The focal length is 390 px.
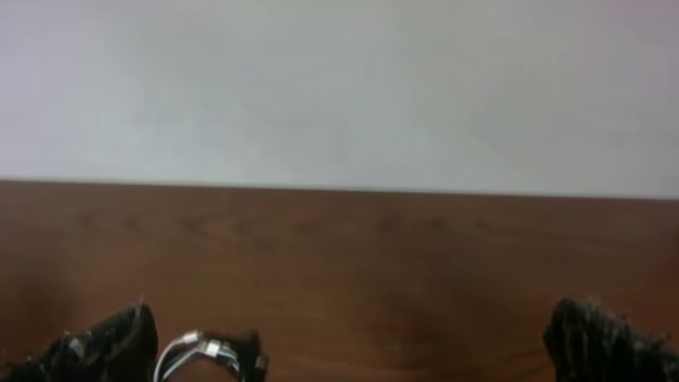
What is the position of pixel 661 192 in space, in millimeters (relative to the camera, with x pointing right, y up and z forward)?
(576, -3, 687)

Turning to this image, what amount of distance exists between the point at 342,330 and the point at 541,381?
0.246 metres

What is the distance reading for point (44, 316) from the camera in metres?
0.548

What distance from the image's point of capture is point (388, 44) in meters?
0.572

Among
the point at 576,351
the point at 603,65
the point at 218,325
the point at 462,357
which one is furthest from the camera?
the point at 603,65

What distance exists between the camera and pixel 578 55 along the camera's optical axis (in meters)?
0.557

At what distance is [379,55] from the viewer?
22.91 inches

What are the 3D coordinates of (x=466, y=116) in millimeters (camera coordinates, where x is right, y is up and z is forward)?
(205, 119, 629)

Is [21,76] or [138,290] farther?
[21,76]

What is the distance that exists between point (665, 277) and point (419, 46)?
492 mm

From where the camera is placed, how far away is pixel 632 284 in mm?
553

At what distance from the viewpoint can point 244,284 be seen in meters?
0.580

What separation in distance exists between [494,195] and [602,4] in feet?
1.088

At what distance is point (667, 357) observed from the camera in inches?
2.49

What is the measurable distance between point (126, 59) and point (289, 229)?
373mm

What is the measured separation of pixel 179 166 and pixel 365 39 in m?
0.417

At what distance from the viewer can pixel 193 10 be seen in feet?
1.863

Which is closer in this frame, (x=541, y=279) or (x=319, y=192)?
(x=541, y=279)

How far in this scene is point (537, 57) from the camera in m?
0.564

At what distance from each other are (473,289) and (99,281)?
557mm

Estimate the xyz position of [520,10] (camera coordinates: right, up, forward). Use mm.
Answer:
(246, 246, 529)

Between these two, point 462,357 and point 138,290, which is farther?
point 138,290

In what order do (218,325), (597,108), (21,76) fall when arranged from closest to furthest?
(218,325) < (597,108) < (21,76)
